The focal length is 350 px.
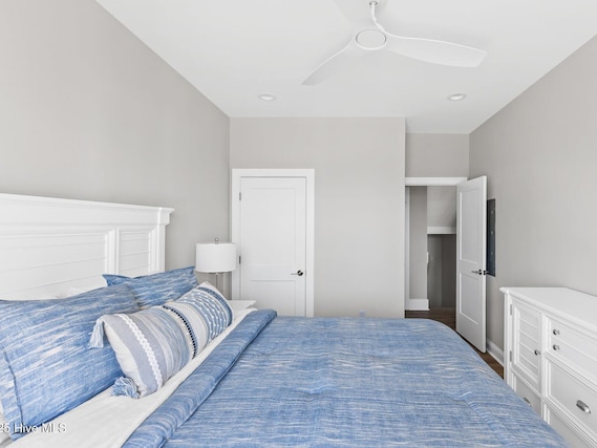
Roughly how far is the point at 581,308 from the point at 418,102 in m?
2.23

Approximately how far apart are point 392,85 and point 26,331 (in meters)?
2.90

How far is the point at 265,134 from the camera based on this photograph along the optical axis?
3980 mm

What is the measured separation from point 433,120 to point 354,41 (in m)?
2.33

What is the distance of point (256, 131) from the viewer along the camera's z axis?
13.1 feet

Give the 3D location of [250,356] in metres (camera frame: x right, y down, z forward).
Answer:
(-0.23, 0.63, 1.68)

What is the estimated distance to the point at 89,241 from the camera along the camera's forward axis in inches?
70.9

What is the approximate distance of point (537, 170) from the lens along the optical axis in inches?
111

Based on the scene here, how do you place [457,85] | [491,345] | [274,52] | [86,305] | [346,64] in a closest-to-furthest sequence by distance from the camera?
1. [86,305]
2. [346,64]
3. [274,52]
4. [457,85]
5. [491,345]

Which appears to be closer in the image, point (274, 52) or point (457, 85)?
point (274, 52)

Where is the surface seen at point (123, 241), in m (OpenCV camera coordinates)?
(-1.01, 0.10, 2.05)

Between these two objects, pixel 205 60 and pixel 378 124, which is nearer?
pixel 205 60

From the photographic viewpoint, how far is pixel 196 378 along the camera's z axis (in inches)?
52.7

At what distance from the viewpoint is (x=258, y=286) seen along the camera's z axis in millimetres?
3976

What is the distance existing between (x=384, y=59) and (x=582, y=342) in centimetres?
209

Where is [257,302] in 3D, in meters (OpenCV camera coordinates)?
(-0.46, 0.89, 3.98)

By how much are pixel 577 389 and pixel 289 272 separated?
8.84ft

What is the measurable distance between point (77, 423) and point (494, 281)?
374 centimetres

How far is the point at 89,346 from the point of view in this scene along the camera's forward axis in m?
1.16

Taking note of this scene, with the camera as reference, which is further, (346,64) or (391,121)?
(391,121)

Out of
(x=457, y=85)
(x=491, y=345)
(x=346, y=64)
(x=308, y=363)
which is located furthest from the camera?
(x=491, y=345)

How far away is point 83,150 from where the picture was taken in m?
1.84

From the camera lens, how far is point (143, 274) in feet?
7.44
